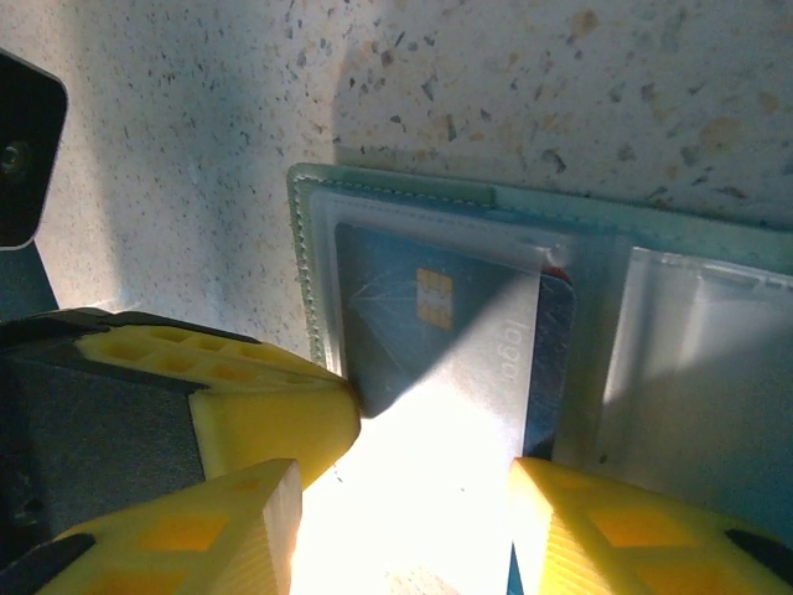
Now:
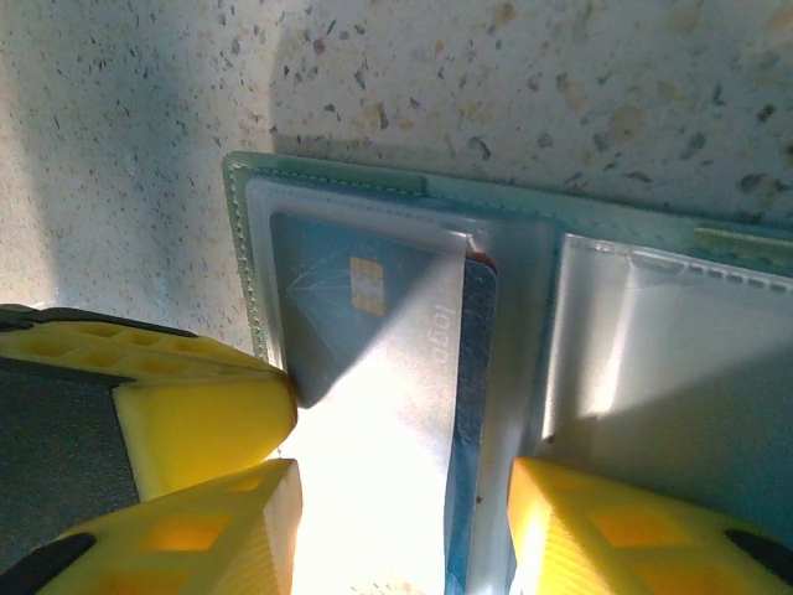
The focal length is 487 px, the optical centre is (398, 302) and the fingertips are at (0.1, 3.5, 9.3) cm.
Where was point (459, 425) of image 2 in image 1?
[528, 442]
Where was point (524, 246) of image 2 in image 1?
[603, 260]
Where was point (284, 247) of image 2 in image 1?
[349, 258]
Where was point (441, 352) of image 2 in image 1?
[511, 367]
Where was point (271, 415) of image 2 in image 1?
[338, 425]
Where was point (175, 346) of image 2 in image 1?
[241, 352]
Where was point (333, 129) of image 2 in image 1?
[399, 140]
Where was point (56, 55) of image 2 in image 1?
[128, 69]
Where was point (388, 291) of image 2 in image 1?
[456, 304]
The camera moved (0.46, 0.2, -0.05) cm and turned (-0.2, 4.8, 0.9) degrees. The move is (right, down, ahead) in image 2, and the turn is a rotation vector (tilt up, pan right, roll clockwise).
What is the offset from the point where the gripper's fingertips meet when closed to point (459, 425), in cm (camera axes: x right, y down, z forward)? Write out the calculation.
Same point in image 1: (528, 442)
Lens distortion: small
Corrected for the turn = (528, 442) rotated by (0.2, -4.8, -0.9) degrees = (487, 436)
Parallax in x = 487 - 459 = 28 px
Pixels from centre = 487 - 398 = 89 px
Depth = (focal length * move right - pixels from centre * move ahead) / parallax = (487 * 0.46 - 89 * (-0.05)) / 28 = (224.02 - (-4.45)) / 28 = 228.47 / 28 = 8.2 cm
Right of the camera = (x - centre x) * depth / focal length = (459 - 398) * 8.2 / 487 = 1.0 cm
Down from the camera = (y - centre y) * depth / focal length = (425 - 302) * 8.2 / 487 = 2.1 cm
Offset = (right, down, depth) - fingertips = (1.0, 2.1, 8.2) - (0.1, 3.5, 9.3) = (0.9, -1.4, -1.1) cm
Between the fingers? maybe
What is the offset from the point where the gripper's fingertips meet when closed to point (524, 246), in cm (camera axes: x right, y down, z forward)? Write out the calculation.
Same point in image 1: (603, 260)
Lens distortion: small
Corrected for the turn = (603, 260) rotated by (0.2, -4.8, -0.9) degrees = (556, 257)
Parallax in x = 556 - 524 = 32 px
Pixels from centre = 556 - 398 = 158 px
Depth = (focal length * move right - pixels from centre * move ahead) / parallax = (487 * 0.46 - 158 * (-0.05)) / 32 = (224.02 - (-7.9)) / 32 = 231.92 / 32 = 7.2 cm
Right of the camera = (x - centre x) * depth / focal length = (524 - 398) * 7.2 / 487 = 1.9 cm
Down from the camera = (y - centre y) * depth / focal length = (246 - 302) * 7.2 / 487 = -0.8 cm
Offset = (right, down, depth) - fingertips = (1.9, -0.8, 7.2) - (0.1, 3.5, 9.3) = (1.8, -4.3, -2.1) cm
Between the fingers? no
